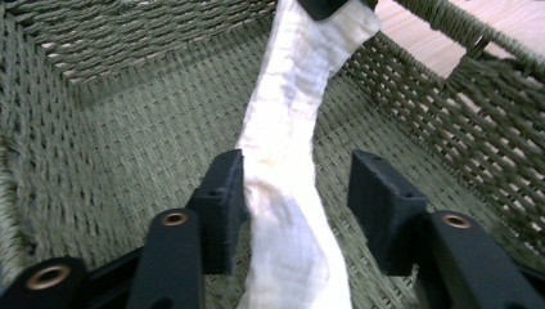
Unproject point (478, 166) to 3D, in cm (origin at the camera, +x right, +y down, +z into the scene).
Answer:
(16.4, 0.9, 22.0)

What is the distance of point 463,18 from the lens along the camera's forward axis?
17.3 centimetres

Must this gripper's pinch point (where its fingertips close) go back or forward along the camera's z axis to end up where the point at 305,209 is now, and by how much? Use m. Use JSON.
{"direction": "forward", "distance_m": 0.085}

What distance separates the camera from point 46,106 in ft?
0.665

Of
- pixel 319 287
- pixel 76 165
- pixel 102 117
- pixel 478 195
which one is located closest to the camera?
pixel 319 287

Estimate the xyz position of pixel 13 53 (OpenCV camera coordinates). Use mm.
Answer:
(-183, -71, 196)

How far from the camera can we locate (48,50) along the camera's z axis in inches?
10.01

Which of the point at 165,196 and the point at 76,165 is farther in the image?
the point at 165,196

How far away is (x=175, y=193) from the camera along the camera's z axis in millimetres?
237

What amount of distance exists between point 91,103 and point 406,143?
316mm

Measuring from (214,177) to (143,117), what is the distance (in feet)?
0.739

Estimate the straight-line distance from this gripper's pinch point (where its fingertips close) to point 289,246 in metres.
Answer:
0.081

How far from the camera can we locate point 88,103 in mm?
286

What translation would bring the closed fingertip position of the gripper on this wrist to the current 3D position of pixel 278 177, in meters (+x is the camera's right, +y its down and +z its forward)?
(-0.005, 0.009, 0.095)

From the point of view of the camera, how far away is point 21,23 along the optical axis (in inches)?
9.09

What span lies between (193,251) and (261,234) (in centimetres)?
12.7

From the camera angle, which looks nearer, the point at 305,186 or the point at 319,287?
the point at 319,287

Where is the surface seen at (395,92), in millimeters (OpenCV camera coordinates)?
(112, -57, 253)

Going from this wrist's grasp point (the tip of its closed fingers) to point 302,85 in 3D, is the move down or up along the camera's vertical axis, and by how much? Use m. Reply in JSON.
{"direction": "up", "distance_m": 0.061}

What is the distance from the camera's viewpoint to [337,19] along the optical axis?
0.634 feet

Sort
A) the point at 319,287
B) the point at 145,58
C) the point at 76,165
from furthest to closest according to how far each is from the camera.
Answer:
the point at 145,58
the point at 76,165
the point at 319,287

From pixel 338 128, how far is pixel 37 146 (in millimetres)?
228

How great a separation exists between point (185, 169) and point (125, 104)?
0.342 feet

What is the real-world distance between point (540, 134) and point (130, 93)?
342mm

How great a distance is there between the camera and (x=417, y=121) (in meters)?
0.249

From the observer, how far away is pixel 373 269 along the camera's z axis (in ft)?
0.681

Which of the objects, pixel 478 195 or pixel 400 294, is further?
pixel 478 195
